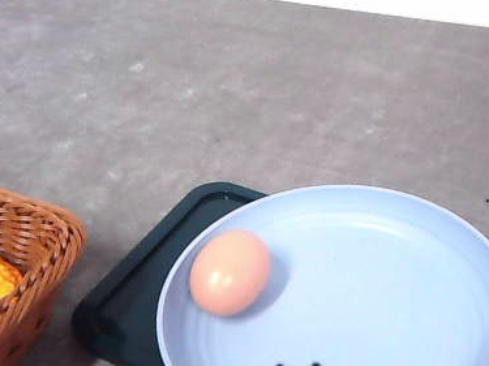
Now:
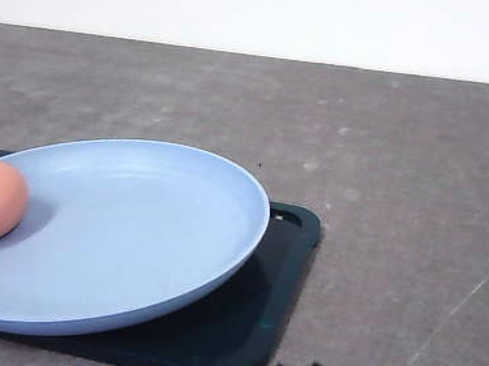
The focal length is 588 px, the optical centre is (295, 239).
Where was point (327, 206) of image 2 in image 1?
out of view
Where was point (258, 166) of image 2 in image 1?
[485, 203]
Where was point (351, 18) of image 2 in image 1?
out of view
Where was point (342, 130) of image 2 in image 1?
out of view
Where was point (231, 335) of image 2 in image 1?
out of view
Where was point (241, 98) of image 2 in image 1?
[457, 95]
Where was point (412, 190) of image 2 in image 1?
out of view
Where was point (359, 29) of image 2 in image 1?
out of view
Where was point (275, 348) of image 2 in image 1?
out of view
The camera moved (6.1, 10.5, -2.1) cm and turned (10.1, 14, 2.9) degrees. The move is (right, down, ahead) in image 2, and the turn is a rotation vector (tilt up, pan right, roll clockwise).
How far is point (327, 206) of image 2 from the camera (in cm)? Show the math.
Same point in image 1: out of view, so can't triangulate
Depth ≈ 42.2 cm
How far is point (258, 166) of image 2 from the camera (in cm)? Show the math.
Same point in image 1: (485, 203)
Lens distortion: small
With the camera's turn undone = (485, 203) rotated by (-10.1, -14, -2.9) degrees = (336, 301)
Disparity in y = 301 - 166 = 135 px
Pixels from centre = 301 - 239 = 62 px
Depth = (focal length · move down - pixels from centre · move ahead) / disparity = (588 · 10.5 - 62 · (-2.1)) / 135 = (6174 - (-130.2)) / 135 = 6304.2 / 135 = 46.7 cm
